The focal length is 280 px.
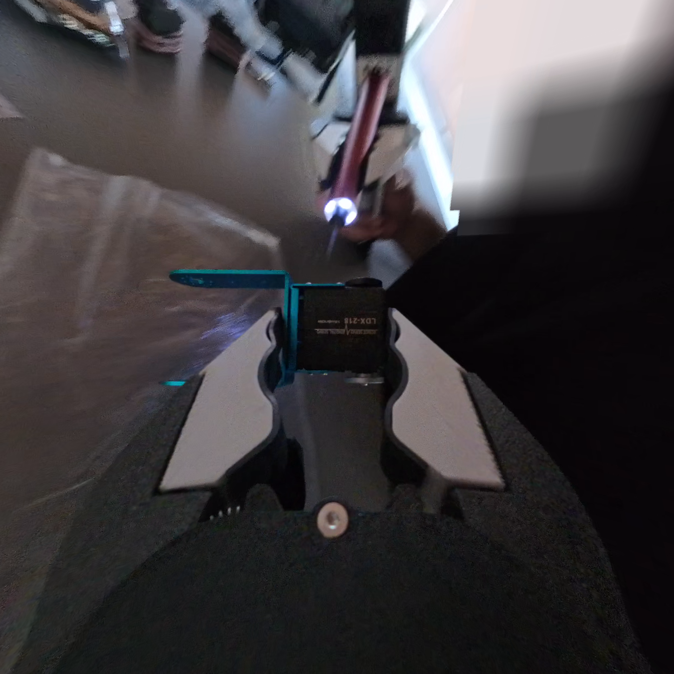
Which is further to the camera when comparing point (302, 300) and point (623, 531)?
point (623, 531)

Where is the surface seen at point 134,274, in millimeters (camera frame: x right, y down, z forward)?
(-135, -42, 190)

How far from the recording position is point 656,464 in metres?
0.17

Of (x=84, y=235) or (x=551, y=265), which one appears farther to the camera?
(x=551, y=265)

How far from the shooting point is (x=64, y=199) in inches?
7.27

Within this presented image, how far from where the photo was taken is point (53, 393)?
0.463 ft

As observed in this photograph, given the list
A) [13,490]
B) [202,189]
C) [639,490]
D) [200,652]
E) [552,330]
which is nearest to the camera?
[200,652]

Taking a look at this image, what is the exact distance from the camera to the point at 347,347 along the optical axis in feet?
0.44

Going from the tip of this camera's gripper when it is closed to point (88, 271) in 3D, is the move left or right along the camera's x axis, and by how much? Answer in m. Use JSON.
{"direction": "left", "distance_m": 0.153}

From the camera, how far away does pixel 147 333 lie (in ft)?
0.58

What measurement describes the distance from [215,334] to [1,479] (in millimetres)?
118

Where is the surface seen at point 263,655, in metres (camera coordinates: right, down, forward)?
(-0.010, 0.042, 0.038)

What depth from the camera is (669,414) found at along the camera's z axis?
0.17 metres

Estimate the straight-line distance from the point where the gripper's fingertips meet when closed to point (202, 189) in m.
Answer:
0.20

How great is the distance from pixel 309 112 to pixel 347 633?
0.58 metres

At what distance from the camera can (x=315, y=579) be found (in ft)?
0.14

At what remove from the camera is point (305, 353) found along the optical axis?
134 millimetres

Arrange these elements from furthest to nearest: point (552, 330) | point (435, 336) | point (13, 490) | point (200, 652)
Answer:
point (435, 336) > point (552, 330) > point (13, 490) > point (200, 652)

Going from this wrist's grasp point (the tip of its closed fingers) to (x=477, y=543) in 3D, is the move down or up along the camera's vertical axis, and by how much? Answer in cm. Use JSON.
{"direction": "down", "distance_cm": 5.0}

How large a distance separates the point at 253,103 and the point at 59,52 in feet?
0.64

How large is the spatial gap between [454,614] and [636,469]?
213 mm

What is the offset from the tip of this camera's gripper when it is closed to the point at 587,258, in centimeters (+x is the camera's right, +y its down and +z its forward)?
(18.7, -4.4, 5.9)

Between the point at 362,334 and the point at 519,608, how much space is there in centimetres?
10.1

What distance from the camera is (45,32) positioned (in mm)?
233

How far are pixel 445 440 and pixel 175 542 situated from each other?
0.196 feet

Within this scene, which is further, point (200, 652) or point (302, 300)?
point (302, 300)

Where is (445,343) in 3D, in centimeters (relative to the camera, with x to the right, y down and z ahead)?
(11.1, 0.7, 29.0)
